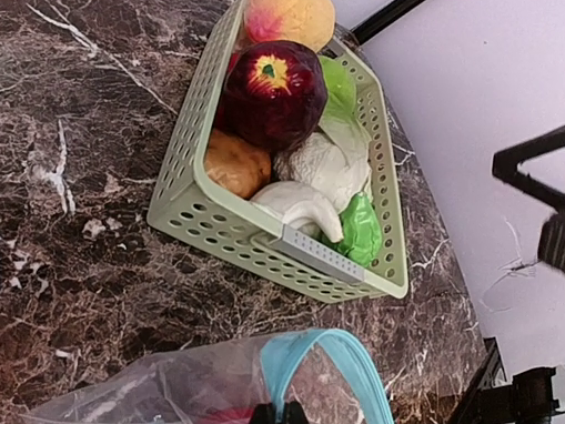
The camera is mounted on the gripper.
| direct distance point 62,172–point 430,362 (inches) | 18.4 |
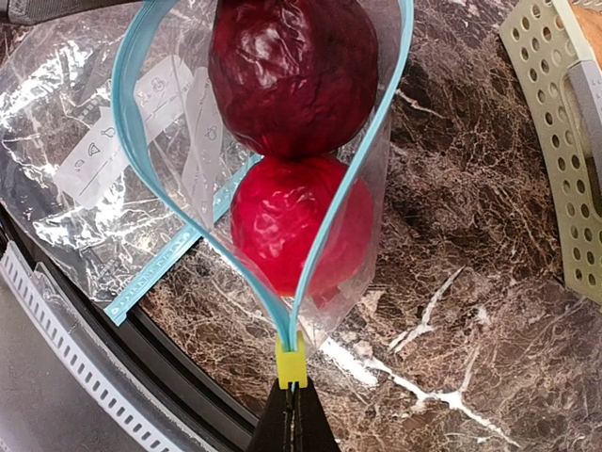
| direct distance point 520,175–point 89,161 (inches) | 12.5 |
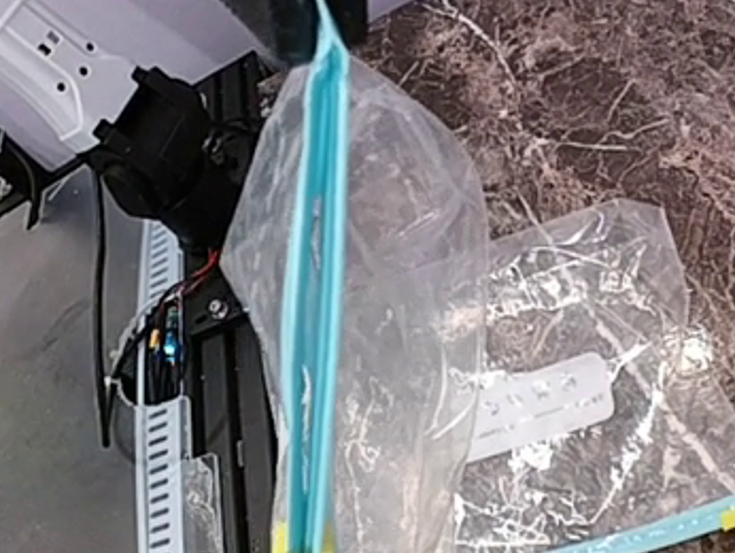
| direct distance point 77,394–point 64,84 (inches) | 10.3 |
